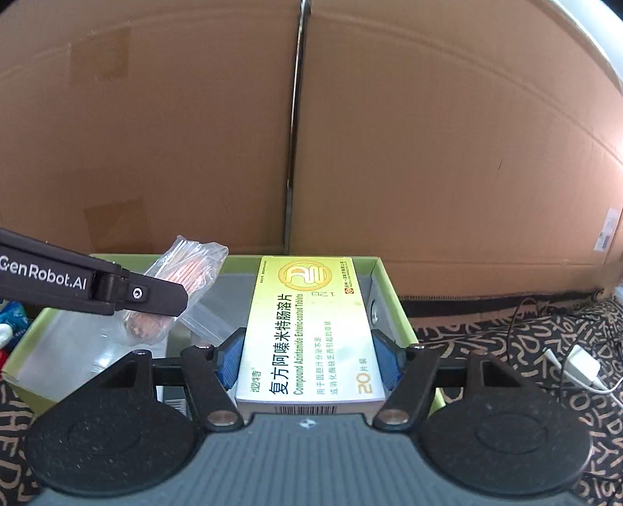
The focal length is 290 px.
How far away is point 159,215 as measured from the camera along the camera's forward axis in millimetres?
239

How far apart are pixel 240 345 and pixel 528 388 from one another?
11.0 centimetres

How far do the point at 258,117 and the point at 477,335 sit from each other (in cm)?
34.6

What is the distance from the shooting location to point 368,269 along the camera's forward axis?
0.255 metres

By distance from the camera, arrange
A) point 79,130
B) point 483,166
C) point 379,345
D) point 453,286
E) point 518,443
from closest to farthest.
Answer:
point 518,443 < point 379,345 < point 79,130 < point 483,166 < point 453,286

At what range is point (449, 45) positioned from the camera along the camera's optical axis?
0.185 metres

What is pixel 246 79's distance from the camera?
0.636 ft

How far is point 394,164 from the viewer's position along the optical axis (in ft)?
0.790

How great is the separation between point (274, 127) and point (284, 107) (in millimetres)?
19

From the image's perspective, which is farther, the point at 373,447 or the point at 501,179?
the point at 501,179

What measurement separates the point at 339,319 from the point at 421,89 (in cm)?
21.1

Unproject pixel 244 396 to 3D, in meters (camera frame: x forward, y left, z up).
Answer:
(0.101, 0.023, -0.051)

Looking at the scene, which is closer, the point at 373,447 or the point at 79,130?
the point at 373,447

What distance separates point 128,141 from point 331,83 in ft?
0.580

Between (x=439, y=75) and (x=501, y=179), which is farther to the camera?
(x=501, y=179)

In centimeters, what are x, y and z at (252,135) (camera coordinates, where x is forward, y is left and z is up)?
(22.1, 4.4, 10.5)

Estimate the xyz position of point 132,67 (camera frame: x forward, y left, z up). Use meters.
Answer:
(0.166, 0.142, 0.161)

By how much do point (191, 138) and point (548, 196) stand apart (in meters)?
0.425

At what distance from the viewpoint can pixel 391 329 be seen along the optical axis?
0.656 ft

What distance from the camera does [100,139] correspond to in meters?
0.190

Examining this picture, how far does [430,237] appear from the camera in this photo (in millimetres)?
283

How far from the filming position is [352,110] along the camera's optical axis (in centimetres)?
21.3

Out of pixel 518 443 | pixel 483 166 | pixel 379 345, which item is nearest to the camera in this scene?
pixel 518 443
